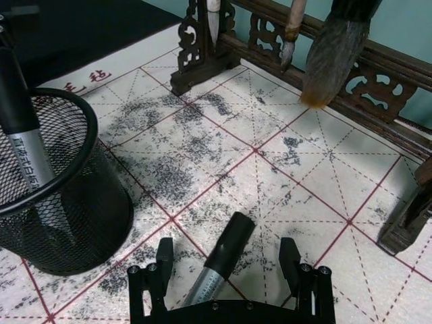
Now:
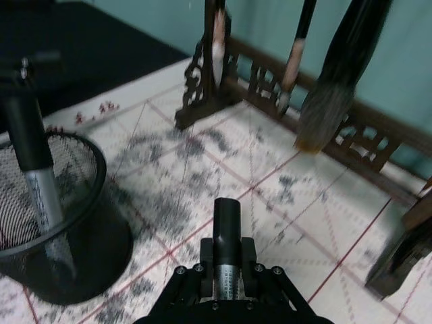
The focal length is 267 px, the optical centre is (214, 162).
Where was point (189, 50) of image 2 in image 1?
[182, 14]
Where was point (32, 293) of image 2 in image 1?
[32, 265]
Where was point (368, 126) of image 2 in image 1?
[381, 73]
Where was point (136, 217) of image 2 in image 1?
[134, 184]
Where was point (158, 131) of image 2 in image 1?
[153, 97]
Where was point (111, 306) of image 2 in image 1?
[114, 273]
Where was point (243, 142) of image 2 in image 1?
[244, 105]
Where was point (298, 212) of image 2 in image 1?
[305, 173]
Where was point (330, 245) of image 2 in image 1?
[339, 204]
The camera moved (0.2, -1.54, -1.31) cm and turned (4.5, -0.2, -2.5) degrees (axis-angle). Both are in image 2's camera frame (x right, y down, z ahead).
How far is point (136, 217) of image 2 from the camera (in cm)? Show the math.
Same point in image 1: (134, 184)
Lens distortion: small
With the camera's turn undone = (134, 184) rotated by (-4.5, 0.2, 2.5) degrees = (133, 202)
Parallax in y = 202 - 217 = -15 px
Pixels from centre = 202 - 162 = 40 px
Depth = (focal length × move down - pixels from centre × move ahead) / parallax = (267 × (-1.54) - 40 × (-1.31)) / (-15) = (-411.18 - (-52.4)) / (-15) = -358.78 / (-15) = 23.9 cm
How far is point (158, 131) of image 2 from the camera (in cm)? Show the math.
Same point in image 1: (153, 97)
Lens distortion: small
With the camera's turn undone = (153, 97) rotated by (-4.5, 0.2, 2.5) degrees = (157, 116)
Parallax in y = 116 - 131 = -15 px
Pixels from centre = 116 - 162 = -46 px
Depth = (focal length × move down - pixels from centre × move ahead) / parallax = (267 × (-1.54) - (-46) × (-1.31)) / (-15) = (-411.18 - 60.26) / (-15) = -471.44 / (-15) = 31.4 cm
